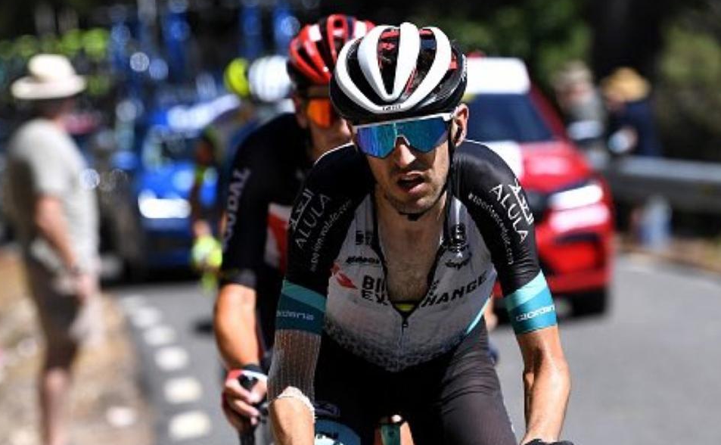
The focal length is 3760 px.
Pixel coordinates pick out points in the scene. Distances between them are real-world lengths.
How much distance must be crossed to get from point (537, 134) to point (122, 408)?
210 inches

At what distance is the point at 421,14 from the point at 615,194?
28.0m

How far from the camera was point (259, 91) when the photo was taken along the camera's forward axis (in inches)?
777

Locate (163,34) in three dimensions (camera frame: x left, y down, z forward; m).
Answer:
(3.27, -3.11, 62.17)

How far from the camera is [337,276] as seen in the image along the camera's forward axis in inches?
386

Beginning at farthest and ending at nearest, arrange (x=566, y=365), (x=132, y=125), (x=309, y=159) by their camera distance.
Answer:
(x=132, y=125)
(x=309, y=159)
(x=566, y=365)

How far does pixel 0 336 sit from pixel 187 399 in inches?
493

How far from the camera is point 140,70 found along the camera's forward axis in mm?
52515

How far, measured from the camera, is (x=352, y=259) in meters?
9.61

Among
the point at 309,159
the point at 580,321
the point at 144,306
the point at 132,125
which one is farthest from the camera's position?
the point at 132,125

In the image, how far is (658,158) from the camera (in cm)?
3953

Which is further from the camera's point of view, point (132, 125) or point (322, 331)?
point (132, 125)

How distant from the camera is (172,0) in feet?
199

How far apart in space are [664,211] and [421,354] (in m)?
28.5

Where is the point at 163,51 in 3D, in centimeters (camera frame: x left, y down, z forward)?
(323, -281, 6148)

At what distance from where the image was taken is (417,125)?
884 centimetres

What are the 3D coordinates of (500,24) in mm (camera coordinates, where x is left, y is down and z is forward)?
(-2224, -3144, 59717)

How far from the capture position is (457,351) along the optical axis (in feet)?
33.3

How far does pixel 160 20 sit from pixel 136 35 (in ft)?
11.1

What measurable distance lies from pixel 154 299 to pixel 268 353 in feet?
79.7

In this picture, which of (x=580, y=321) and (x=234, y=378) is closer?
(x=234, y=378)

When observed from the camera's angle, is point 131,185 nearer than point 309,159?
No

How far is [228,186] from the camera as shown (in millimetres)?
12372
